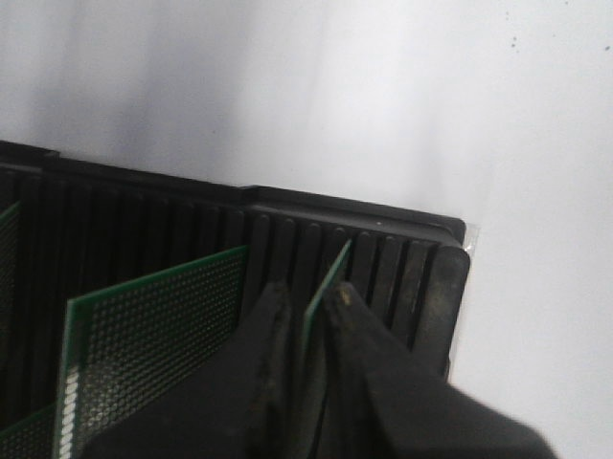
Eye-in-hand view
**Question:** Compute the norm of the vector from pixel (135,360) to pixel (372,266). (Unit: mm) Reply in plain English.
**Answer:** Around 82 mm, point to point.

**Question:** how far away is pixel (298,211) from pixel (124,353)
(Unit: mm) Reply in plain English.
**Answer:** I'd say 75 mm.

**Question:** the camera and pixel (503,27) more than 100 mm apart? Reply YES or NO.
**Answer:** YES

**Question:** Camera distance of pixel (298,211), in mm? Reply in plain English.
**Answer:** Pixel (298,211) sits about 176 mm away.

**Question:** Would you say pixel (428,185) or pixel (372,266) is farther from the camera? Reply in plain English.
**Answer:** Pixel (428,185) is deeper.

